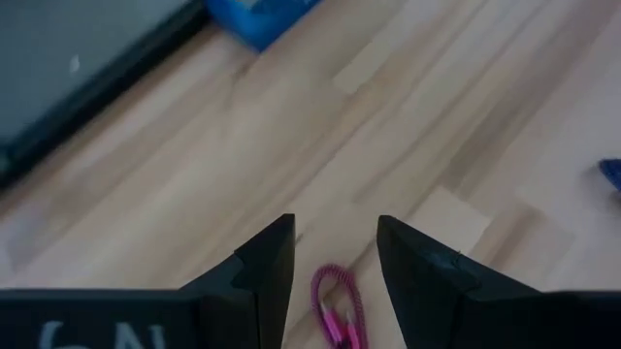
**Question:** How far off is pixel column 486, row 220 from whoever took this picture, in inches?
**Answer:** 8 inches

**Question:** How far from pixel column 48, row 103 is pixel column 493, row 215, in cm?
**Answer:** 36 centimeters

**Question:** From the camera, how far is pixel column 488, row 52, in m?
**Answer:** 0.26 meters

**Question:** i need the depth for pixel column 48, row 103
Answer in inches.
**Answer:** 10 inches

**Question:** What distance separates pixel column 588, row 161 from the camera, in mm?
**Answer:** 220 millimeters

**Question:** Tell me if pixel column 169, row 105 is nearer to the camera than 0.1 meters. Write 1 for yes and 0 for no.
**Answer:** 0

